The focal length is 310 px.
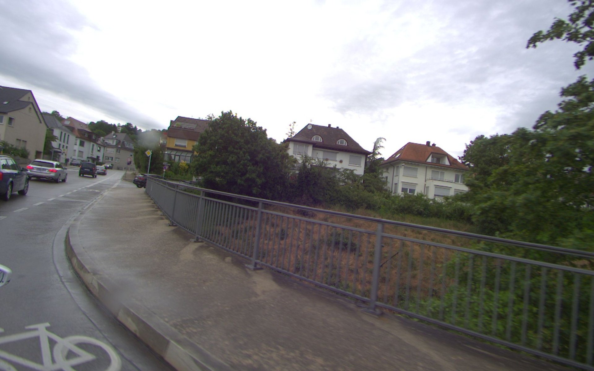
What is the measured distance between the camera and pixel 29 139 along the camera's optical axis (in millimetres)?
51223

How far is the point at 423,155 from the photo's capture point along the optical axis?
61.0m

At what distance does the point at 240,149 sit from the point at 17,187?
17.8 metres

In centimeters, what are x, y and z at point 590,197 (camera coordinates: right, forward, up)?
(501, 523, -5)

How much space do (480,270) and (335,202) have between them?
1170 inches

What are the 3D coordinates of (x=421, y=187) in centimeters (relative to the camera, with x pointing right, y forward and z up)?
(2372, 5877, 119)

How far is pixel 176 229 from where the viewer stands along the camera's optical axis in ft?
27.7

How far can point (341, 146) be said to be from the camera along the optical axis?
189 ft

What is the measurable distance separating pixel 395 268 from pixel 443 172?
38.1 m

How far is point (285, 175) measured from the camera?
33115 mm

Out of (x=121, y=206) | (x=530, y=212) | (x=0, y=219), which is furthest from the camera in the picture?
(x=121, y=206)

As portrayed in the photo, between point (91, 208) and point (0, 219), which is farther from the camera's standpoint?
point (91, 208)

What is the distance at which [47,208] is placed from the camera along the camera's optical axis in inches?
399

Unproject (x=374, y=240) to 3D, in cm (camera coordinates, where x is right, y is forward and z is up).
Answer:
(772, 3113, -456)

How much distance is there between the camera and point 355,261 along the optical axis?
28.2 meters

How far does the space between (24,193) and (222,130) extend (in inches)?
705

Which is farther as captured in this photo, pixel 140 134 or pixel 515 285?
pixel 140 134

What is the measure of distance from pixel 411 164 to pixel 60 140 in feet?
268

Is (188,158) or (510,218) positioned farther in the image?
(188,158)

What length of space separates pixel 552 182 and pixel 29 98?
7182cm

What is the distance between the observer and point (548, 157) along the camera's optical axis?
5.44m

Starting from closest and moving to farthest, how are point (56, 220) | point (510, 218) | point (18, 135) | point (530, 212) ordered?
point (530, 212), point (510, 218), point (56, 220), point (18, 135)

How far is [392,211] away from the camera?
117 feet
